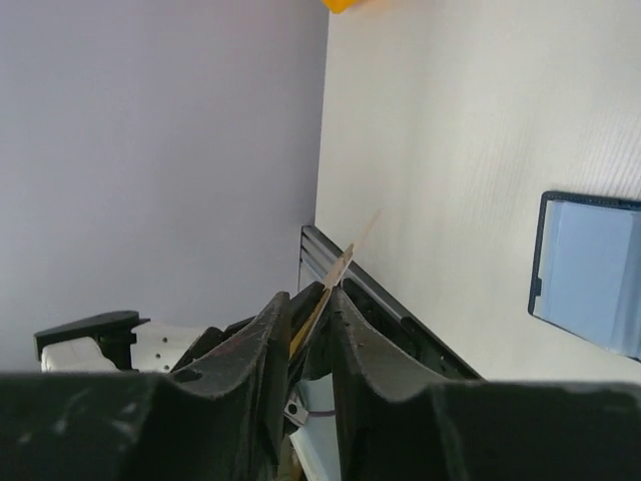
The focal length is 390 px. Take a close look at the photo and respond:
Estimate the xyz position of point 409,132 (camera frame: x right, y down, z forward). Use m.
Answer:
(0.104, -0.130, 0.459)

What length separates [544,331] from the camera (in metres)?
0.317

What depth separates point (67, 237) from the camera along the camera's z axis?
63.7 cm

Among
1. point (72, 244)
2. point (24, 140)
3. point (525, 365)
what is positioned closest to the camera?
point (525, 365)

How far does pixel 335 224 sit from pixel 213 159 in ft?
0.793

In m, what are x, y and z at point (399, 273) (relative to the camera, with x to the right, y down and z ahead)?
(0.102, 0.038, 0.507)

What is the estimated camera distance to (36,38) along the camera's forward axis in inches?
20.92

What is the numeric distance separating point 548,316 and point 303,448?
784 mm

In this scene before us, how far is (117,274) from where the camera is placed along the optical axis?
692mm

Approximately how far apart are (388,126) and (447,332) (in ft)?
0.854

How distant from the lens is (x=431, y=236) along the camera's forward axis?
17.33 inches

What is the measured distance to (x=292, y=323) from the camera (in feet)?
0.556

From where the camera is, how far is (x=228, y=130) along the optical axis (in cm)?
68.0

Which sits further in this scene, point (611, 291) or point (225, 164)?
point (225, 164)

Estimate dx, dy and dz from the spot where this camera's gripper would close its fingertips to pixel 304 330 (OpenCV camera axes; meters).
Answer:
(-0.003, 0.018, 0.024)

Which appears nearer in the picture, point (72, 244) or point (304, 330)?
point (304, 330)

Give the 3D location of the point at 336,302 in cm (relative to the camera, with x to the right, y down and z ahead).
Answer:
(0.5, 1.9, 12.7)

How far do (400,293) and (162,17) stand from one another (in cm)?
53.1

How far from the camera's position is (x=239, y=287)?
801 mm

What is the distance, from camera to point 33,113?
560 millimetres

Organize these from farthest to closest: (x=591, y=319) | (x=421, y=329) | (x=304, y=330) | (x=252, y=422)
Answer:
(x=421, y=329)
(x=591, y=319)
(x=304, y=330)
(x=252, y=422)

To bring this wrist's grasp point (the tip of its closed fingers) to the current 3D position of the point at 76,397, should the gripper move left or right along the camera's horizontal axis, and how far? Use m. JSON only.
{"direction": "left", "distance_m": 0.016}

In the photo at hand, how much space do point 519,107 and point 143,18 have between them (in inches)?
21.27

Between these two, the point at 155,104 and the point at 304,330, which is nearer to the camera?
the point at 304,330

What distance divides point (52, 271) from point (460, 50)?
0.681 metres

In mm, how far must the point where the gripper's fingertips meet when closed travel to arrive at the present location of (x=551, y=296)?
242

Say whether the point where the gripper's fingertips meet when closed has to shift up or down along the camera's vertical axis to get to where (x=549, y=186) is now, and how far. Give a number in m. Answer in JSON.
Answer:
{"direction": "up", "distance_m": 0.064}
